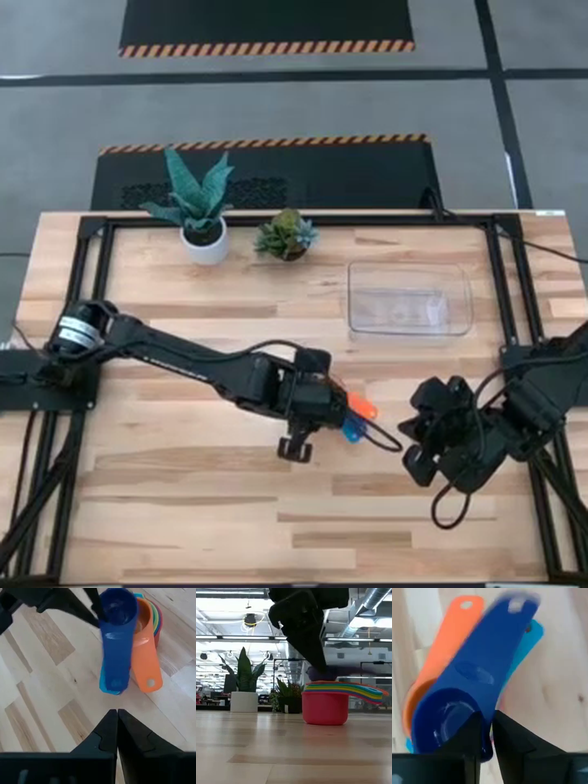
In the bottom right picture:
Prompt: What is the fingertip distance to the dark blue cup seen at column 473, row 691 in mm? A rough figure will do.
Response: 21

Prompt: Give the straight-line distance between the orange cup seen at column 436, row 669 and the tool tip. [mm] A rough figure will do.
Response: 54

